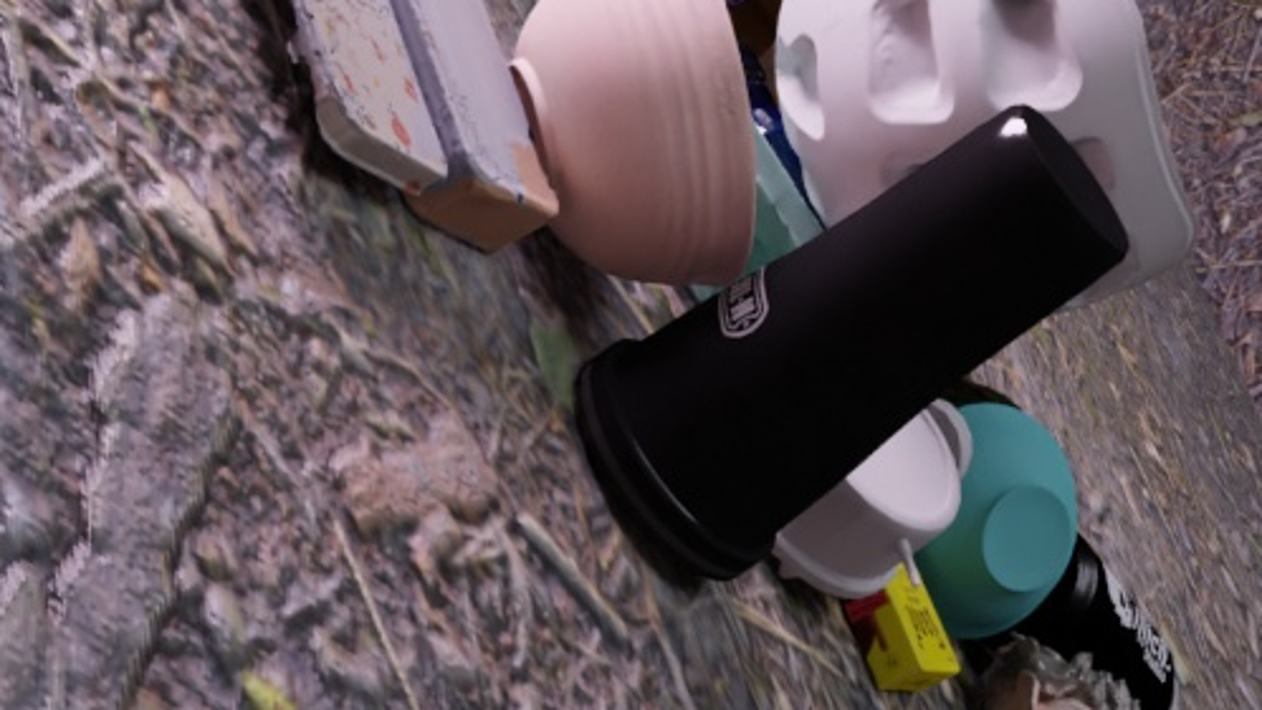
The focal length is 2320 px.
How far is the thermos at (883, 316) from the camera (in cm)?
90.7
